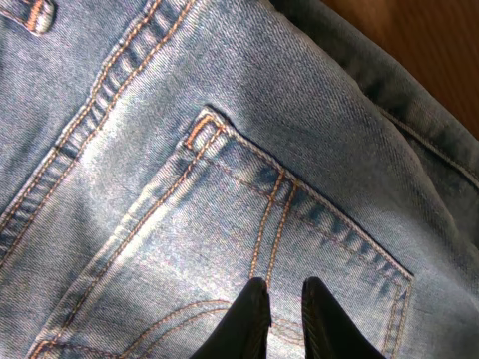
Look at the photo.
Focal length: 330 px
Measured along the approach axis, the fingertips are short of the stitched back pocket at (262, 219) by 2.6 centimeters.
